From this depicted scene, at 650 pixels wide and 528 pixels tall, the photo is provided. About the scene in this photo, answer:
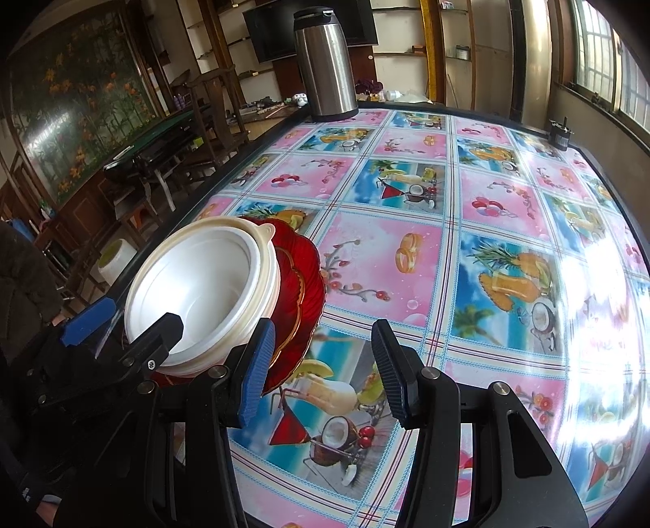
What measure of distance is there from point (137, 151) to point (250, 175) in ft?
4.674

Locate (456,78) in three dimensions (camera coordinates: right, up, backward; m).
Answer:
(1.120, 1.573, -1.430)

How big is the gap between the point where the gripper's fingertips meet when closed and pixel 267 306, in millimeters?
49

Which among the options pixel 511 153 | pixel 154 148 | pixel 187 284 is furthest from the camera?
pixel 154 148

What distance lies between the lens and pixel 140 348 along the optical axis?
0.309 ft

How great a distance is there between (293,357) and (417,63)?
2449 millimetres

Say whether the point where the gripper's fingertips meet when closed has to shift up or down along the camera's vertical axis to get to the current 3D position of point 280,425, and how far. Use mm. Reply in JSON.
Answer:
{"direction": "down", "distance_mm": 84}

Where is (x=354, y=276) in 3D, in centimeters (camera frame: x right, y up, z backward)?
(3.0, -1.0, -23.6)

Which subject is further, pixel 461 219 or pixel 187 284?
pixel 461 219

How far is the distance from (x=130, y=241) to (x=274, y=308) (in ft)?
5.774

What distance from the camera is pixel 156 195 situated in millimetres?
1984

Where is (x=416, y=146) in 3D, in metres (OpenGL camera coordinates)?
(0.166, 0.212, -0.386)

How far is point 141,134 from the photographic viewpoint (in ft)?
6.827

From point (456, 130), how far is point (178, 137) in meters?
1.685

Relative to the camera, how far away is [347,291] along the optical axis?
0.227m

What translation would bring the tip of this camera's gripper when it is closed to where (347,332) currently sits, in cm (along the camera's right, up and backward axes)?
(2.0, -1.8, -7.2)

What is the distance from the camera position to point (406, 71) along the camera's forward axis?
1.647 metres

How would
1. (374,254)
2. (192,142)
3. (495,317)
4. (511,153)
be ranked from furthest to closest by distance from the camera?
(192,142) → (511,153) → (374,254) → (495,317)

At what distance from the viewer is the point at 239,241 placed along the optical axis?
19.4 centimetres

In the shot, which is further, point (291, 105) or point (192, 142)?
point (291, 105)

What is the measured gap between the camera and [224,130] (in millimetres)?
1282

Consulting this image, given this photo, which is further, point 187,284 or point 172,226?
point 172,226

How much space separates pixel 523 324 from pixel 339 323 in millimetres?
169

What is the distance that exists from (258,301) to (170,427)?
0.331ft

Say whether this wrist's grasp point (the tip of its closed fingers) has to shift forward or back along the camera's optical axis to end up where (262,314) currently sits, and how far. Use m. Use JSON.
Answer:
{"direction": "forward", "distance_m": 0.027}

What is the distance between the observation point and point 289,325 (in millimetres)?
159

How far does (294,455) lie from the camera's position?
0.143 metres
